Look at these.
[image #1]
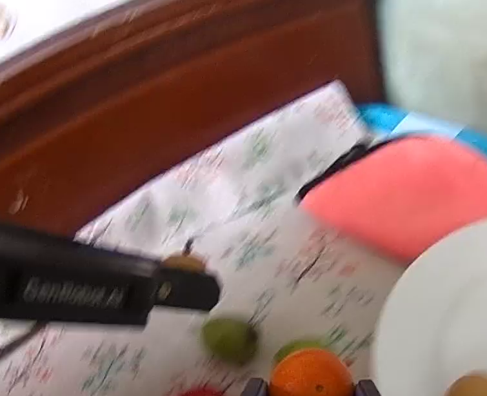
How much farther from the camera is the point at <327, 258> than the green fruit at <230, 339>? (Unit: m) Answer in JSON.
{"estimate_m": 0.063}
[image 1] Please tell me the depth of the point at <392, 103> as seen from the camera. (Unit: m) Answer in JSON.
{"estimate_m": 0.524}
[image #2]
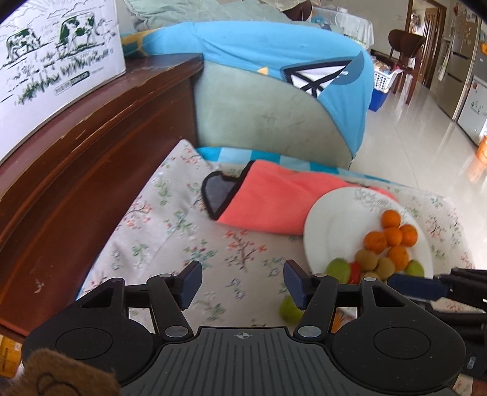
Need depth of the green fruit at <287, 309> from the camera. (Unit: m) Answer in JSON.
{"estimate_m": 0.205}
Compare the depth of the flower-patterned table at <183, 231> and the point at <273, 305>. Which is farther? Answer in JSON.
{"estimate": "flower-patterned table at <183, 231>"}
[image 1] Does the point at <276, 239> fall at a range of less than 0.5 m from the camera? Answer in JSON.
{"estimate": true}
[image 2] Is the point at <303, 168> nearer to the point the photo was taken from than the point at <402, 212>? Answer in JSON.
{"estimate": false}
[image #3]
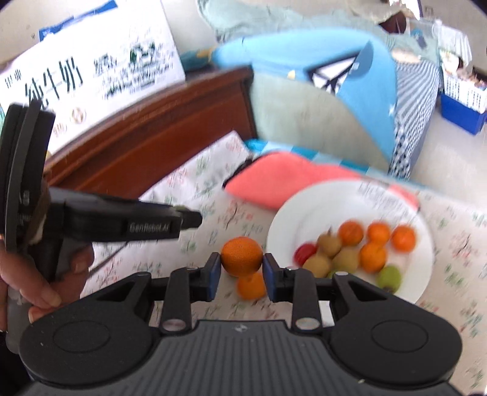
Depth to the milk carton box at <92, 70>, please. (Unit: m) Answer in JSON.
{"estimate_m": 0.278}
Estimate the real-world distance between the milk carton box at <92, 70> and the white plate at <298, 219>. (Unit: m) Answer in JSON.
{"estimate_m": 0.415}
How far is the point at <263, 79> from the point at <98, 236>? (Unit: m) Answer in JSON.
{"estimate_m": 0.446}
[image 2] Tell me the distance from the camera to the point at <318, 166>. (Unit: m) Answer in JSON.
{"estimate_m": 0.406}
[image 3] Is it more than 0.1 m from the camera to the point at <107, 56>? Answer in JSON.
{"estimate": true}
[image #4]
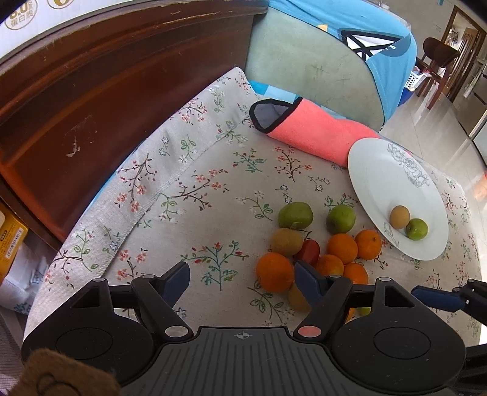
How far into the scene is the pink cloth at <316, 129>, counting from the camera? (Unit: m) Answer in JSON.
{"estimate_m": 0.290}
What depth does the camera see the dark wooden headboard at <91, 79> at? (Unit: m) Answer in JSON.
{"estimate_m": 0.128}
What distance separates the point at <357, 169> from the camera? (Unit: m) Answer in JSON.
{"estimate_m": 0.268}
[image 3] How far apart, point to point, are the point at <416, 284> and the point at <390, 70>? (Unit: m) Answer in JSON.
{"estimate_m": 0.304}
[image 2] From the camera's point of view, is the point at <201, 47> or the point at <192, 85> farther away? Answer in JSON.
{"estimate": "point at <192, 85>"}
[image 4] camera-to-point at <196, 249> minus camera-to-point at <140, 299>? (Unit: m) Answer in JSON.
{"estimate_m": 0.124}
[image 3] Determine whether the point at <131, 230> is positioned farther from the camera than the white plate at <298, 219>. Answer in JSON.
{"estimate": false}
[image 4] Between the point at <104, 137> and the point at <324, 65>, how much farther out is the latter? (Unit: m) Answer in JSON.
{"estimate_m": 0.173}
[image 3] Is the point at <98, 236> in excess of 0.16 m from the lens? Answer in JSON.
{"estimate": false}
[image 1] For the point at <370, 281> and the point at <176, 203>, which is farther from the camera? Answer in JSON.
{"estimate": "point at <176, 203>"}
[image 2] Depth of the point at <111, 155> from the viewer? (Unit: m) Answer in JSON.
{"estimate_m": 0.224}
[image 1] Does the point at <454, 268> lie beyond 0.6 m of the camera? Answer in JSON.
{"estimate": false}
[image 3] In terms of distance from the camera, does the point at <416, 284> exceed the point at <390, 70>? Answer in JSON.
{"estimate": false}
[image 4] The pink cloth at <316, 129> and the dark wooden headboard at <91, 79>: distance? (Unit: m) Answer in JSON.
{"estimate_m": 0.274}
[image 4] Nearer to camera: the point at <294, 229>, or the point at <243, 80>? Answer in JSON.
{"estimate": "point at <294, 229>"}
